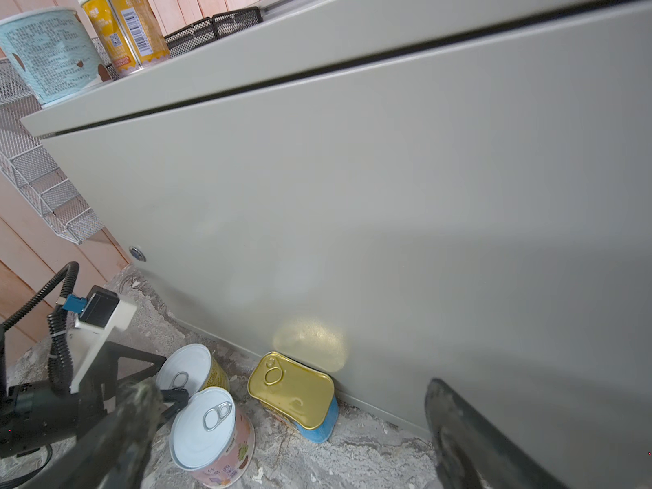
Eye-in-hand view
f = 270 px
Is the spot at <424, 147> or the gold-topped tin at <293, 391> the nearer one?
spot at <424, 147>

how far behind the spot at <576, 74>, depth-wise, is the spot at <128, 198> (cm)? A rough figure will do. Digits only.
17

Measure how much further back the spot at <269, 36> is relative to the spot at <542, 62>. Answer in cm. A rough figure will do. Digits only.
2

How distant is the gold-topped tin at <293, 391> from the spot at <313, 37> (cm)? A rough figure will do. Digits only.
31

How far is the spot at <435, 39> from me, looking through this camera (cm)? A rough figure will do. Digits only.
10

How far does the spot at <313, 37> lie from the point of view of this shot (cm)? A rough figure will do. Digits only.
11

